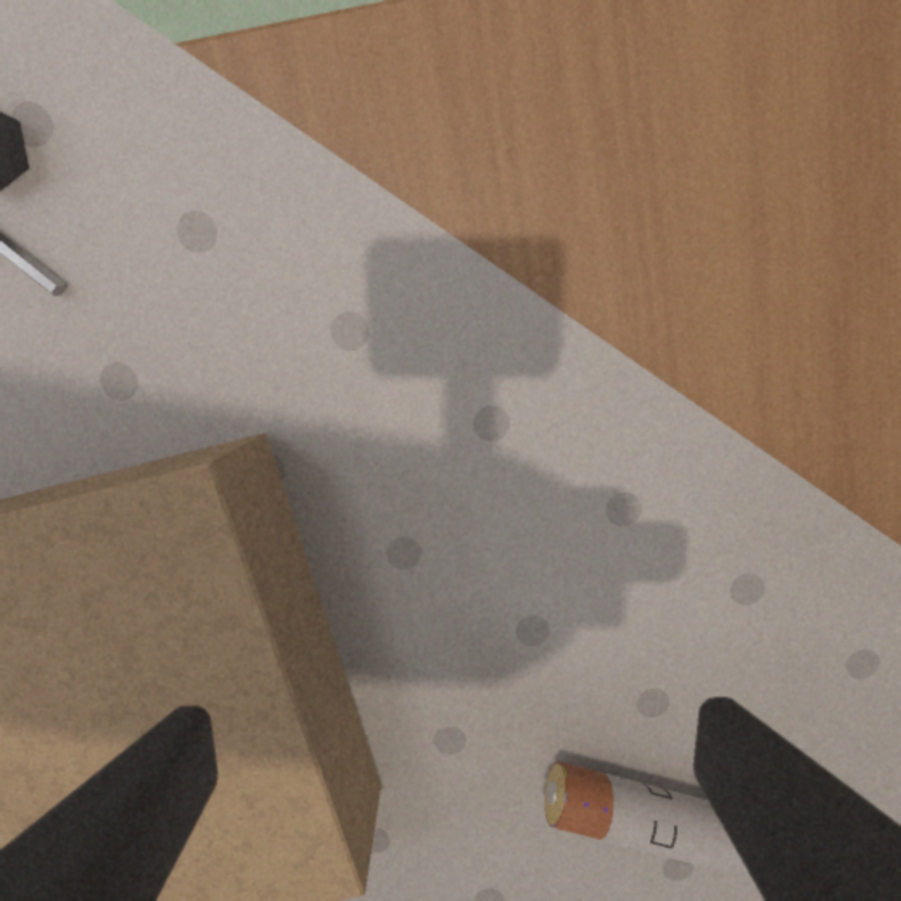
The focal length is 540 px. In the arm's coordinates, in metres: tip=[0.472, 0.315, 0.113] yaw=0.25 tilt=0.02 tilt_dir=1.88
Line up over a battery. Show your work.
Battery: at (639, 818)
Spot straight below the gripper: (452, 545)
Offset right in the image ≈ 0.055 m
Offset up in the image ≈ -0.082 m
Image right, in the arm's axes = (cos(yaw), sin(yaw)) = (cos(0.25), sin(0.25)) = (0.969, 0.247)
Image up, in the arm's axes = (-sin(yaw), cos(yaw)) = (-0.247, 0.969)
Move = offset right × image right + offset up × image up = 0.055 × (0.969, 0.247) + (-0.082) × (-0.247, 0.969) = (0.074, -0.066) m
Goal = tip + move = (0.472, 0.315) + (0.074, -0.066) = (0.546, 0.249) m
Length of the move = √(0.074² + (-0.066)²) = 0.099 m
Lined up already (within 0.02 m)? 0.099 ≥ 0.02, so no
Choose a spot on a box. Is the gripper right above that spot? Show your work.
Box: at (179, 631)
Spot straight below the gripper: (452, 545)
Offset right in the image ≈ -0.065 m
Offset up in the image ≈ -0.005 m
Image right, in the arm's axes = (cos(yaw), sin(yaw)) = (cos(0.25), sin(0.25)) = (0.969, 0.247)
Image up, in the arm's axes = (-sin(yaw), cos(yaw)) = (-0.247, 0.969)
Move = offset right × image right + offset up × image up = -0.065 × (0.969, 0.247) + (-0.005) × (-0.247, 0.969) = (-0.062, -0.021) m
Goal = tip + move = (0.472, 0.315) + (-0.062, -0.021) = (0.410, 0.294) m
Length of the move = √((-0.062)² + (-0.021)²) = 0.065 m
Lined up (within 0.02 m)? 0.065 ≥ 0.02, so no
